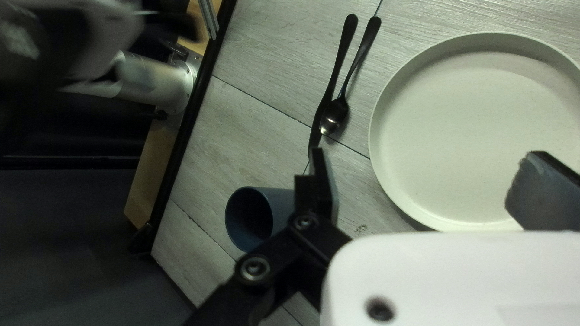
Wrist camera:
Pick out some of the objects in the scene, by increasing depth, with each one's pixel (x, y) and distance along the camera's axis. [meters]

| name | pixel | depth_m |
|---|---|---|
| white round plate | [450, 132] | 0.436 |
| blue cup | [253, 215] | 0.517 |
| black spoon | [350, 23] | 0.521 |
| black spoon | [336, 111] | 0.526 |

